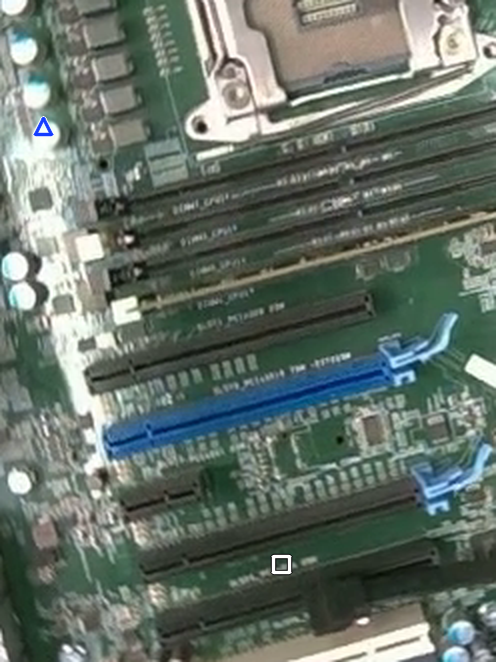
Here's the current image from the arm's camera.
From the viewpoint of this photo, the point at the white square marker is 25.9 centimeters away.
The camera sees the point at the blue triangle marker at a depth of 23.6 centimeters.
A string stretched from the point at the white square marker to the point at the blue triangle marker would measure 15.5 centimeters.
